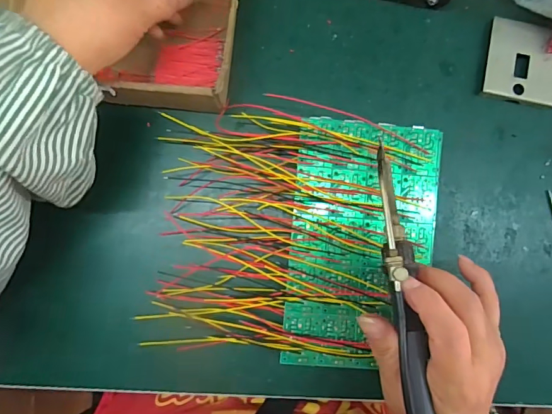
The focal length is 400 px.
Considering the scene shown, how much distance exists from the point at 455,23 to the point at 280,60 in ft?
0.50

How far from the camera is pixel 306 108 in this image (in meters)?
0.32

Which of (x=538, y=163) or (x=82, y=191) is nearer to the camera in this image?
(x=82, y=191)

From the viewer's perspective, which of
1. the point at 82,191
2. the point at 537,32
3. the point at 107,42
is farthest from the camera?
the point at 537,32

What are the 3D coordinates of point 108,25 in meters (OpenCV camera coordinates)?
(-0.097, -0.106, 0.243)

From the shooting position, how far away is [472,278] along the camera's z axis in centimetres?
25.9

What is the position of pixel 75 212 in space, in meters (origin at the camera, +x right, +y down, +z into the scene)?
(-0.153, 0.004, 0.329)

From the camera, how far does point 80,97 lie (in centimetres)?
24.4

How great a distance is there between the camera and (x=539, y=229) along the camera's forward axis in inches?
12.14

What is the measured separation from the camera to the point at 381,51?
1.052 feet

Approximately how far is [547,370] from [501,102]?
22.0 centimetres

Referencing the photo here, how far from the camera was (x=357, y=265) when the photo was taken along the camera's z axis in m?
0.28

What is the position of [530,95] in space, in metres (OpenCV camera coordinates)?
(0.208, -0.091, 0.306)

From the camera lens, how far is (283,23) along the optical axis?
1.066 feet

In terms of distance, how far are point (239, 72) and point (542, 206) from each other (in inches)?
10.68

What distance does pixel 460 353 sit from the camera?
0.659 feet

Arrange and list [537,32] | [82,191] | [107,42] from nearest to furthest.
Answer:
[107,42] < [82,191] < [537,32]

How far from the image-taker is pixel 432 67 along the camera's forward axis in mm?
320

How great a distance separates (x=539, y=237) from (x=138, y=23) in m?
0.34

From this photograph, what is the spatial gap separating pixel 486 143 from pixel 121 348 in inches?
13.04

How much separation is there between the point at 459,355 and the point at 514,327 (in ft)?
0.46

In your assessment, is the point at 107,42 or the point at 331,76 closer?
the point at 107,42
